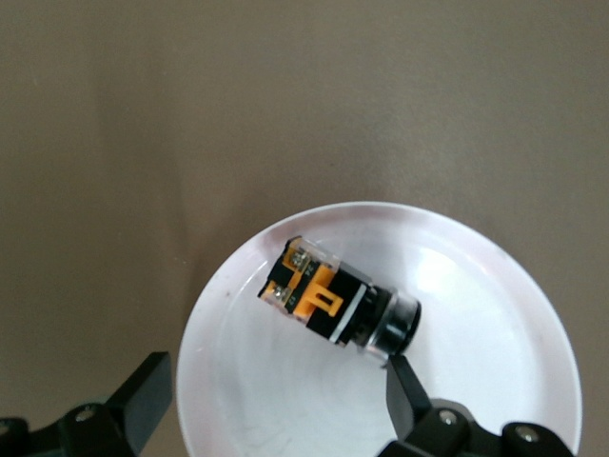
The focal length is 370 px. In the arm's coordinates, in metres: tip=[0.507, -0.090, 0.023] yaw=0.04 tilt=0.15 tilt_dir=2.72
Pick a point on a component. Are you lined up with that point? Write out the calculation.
Component: at (311, 286)
Spot straight below the gripper: (291, 345)
Error right in the picture ≈ 0.015 m
Error up in the picture ≈ 0.037 m
Picture right, in the arm's axes = (cos(yaw), sin(yaw)) = (cos(0.04), sin(0.04)) = (0.999, 0.040)
Picture up, in the arm's axes = (-sin(yaw), cos(yaw)) = (-0.040, 0.999)
Move = error right × picture right + error up × picture up = 0.015 × (0.999, 0.040) + 0.037 × (-0.040, 0.999) = (0.014, 0.038) m
Target = tip + move = (0.507, -0.090) + (0.014, 0.038) = (0.521, -0.052) m
Distance to move = √(0.014² + 0.038²) = 0.040 m
Lined up (within 0.02 m)? 0.040 ≥ 0.02, so no
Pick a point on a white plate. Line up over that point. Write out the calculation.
White plate: at (267, 389)
Spot straight below the gripper: (291, 345)
Error right in the picture ≈ -0.013 m
Error up in the picture ≈ -0.025 m
Picture right, in the arm's axes = (cos(yaw), sin(yaw)) = (cos(0.04), sin(0.04)) = (0.999, 0.040)
Picture up, in the arm's axes = (-sin(yaw), cos(yaw)) = (-0.040, 0.999)
Move = error right × picture right + error up × picture up = -0.013 × (0.999, 0.040) + (-0.025) × (-0.040, 0.999) = (-0.012, -0.025) m
Target = tip + move = (0.507, -0.090) + (-0.012, -0.025) = (0.495, -0.115) m
Distance to move = √((-0.012)² + (-0.025)²) = 0.028 m
Lined up to begin with (within 0.02 m)? 0.028 ≥ 0.02, so no
